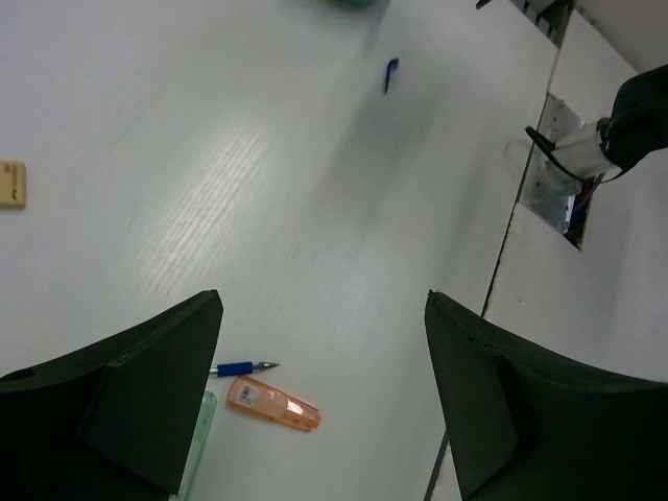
### Compute the distance from the fingertips to the small beige block at (13,171).
288 millimetres

### What's the along-axis gap between the gripper tips and the pen at (244,367)?
67 millimetres

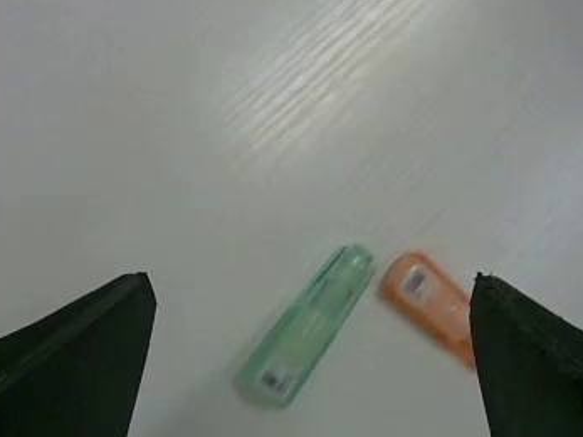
### Compute the distance from the fingertips to the orange stub at (417,284).
176 millimetres

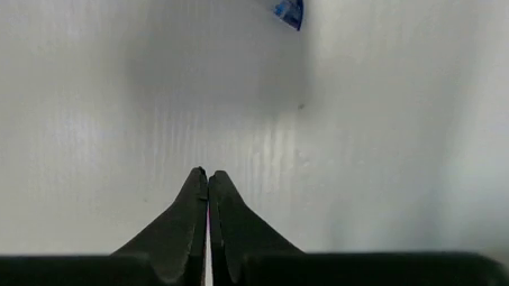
### Compute the distance from the fingertips to the blue clip at (289,10).
73 millimetres

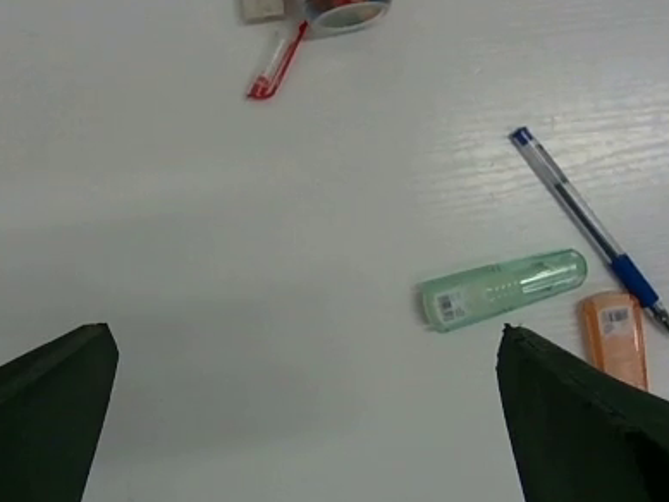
### Compute the distance from the fingertips to the blue pen at (542,164).
239 millimetres

